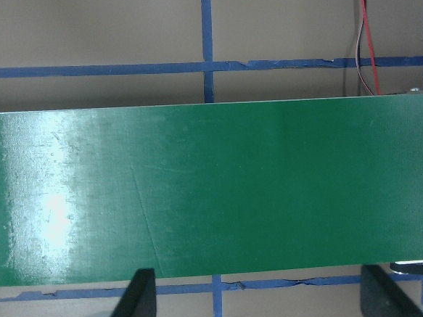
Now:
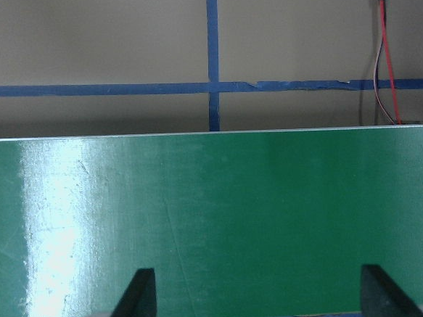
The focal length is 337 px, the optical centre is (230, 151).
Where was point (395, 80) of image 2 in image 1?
[375, 58]
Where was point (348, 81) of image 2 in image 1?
[332, 60]
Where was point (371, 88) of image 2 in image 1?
[354, 66]
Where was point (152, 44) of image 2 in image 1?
[150, 27]
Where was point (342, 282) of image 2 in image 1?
[327, 239]
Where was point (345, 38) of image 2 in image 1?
[328, 20]
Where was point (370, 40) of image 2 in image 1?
[352, 21]
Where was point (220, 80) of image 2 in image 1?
[214, 60]
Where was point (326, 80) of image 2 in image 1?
[312, 59]
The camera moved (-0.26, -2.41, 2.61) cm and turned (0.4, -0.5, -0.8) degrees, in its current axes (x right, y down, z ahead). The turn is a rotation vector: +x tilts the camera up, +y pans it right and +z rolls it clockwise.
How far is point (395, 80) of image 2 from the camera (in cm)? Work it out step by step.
In image 1: (375, 58)
Lens distortion: small
Without the rotation = (375, 58) rotated by (-0.4, 0.5, 0.8) degrees = (379, 62)
Parallax in y = 62 - 80 = -18 px
Pixels from centre = 62 - 151 = -89 px
Depth = (focal length * move down - pixels from centre * move ahead) / parallax = (337 * (-2.41) - (-89) * 2.61) / (-18) = (-812.17 - (-232.29)) / (-18) = -579.88 / (-18) = 32.2 cm
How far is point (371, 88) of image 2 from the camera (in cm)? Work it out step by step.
In image 1: (354, 66)
Lens distortion: small
Without the rotation = (354, 66) rotated by (-0.4, 0.5, 0.8) degrees = (358, 70)
Parallax in y = 70 - 88 = -18 px
Pixels from centre = 70 - 151 = -81 px
Depth = (focal length * move down - pixels from centre * move ahead) / parallax = (337 * (-2.41) - (-81) * 2.61) / (-18) = (-812.17 - (-211.41)) / (-18) = -600.76 / (-18) = 33.4 cm
